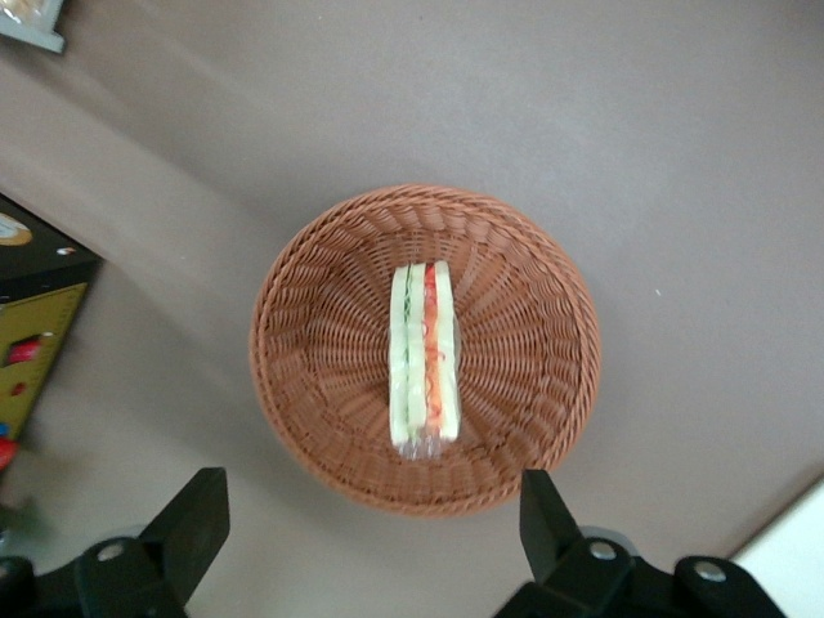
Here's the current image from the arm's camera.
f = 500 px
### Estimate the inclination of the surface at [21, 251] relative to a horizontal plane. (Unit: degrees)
~90 degrees

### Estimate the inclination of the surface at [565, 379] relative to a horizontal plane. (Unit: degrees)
~64 degrees

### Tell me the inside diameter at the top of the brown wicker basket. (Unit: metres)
~0.274 m

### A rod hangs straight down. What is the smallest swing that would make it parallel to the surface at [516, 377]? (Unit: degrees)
~84 degrees

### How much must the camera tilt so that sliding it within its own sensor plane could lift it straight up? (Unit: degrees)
~75 degrees

